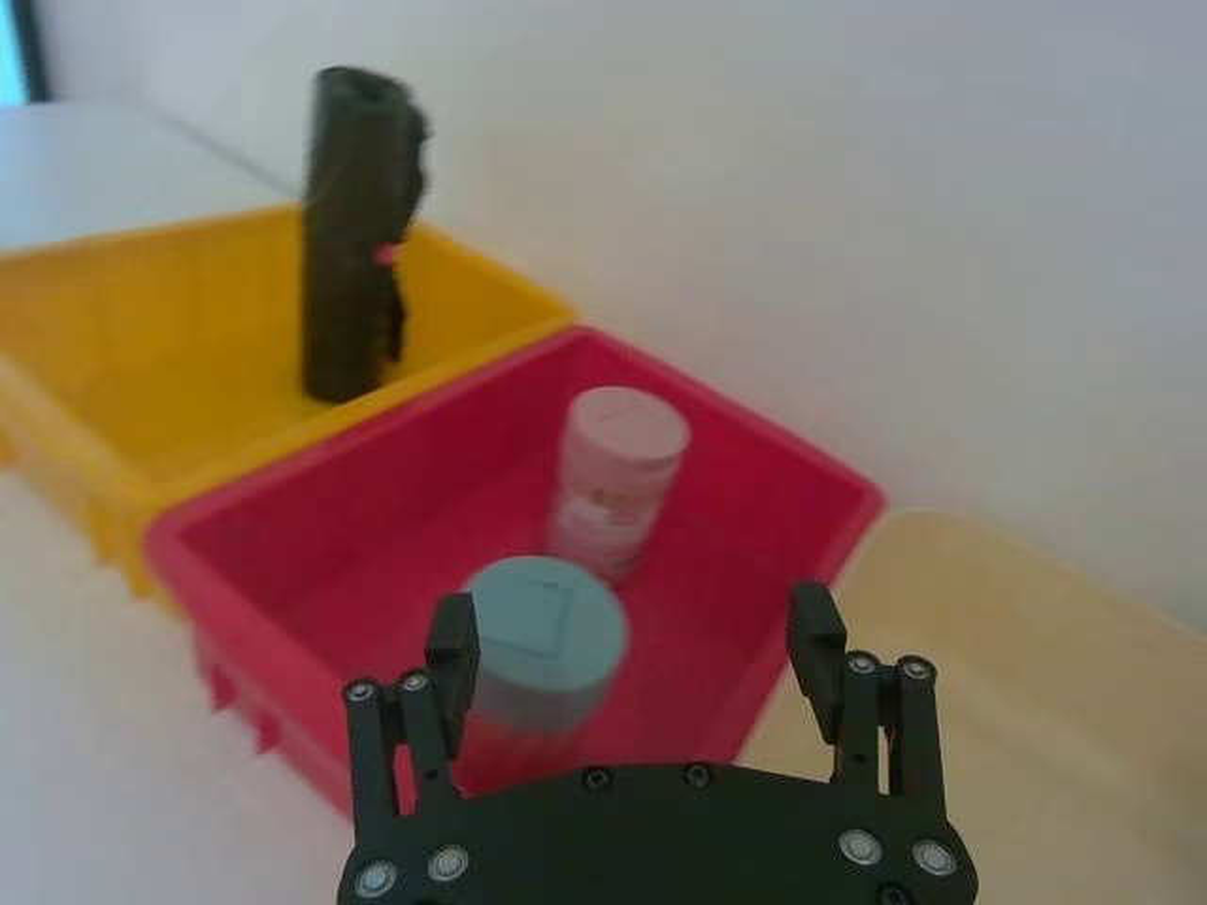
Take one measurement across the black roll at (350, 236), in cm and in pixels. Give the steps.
True span ≈ 4.5 cm
Endpoints: (302, 231), (403, 242)
Apparent span = √((403 − 302)² + (242 − 231)²) = 102 px
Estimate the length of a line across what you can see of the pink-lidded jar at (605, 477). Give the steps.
True span ≈ 4.8 cm
Endpoints: (561, 456), (665, 505)
Apparent span = √((665 − 561)² + (505 − 456)²) = 115 px
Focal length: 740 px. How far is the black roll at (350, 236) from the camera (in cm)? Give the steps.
Depth = focal length × true span / apparent span = 740 × 4.5 / 102 = 32.6 cm
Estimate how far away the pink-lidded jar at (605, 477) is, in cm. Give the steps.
Depth = focal length × true span / apparent span = 740 × 4.8 / 115 = 30.9 cm
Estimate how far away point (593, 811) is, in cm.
10.8
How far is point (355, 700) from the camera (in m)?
0.145
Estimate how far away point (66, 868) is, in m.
0.210
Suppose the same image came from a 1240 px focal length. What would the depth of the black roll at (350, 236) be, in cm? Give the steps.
Depth = focal length × true span / apparent span = 1240 × 4.5 / 102 = 54.7 cm
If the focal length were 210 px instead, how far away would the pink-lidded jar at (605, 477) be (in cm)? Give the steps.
Depth = focal length × true span / apparent span = 210 × 4.8 / 115 = 8.8 cm
